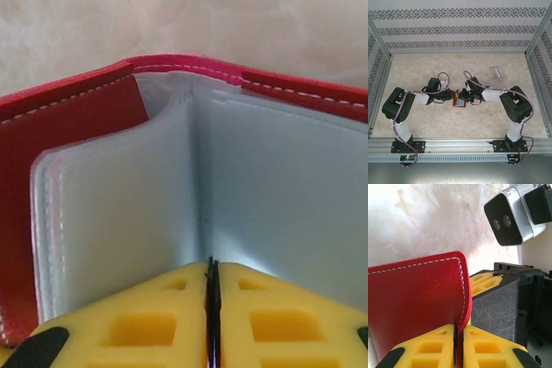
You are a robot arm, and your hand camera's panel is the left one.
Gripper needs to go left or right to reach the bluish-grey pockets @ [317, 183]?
Right.
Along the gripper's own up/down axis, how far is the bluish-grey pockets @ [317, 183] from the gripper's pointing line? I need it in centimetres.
Up 2.7 cm.
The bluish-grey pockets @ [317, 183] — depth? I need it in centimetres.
Approx. 8.1 cm.
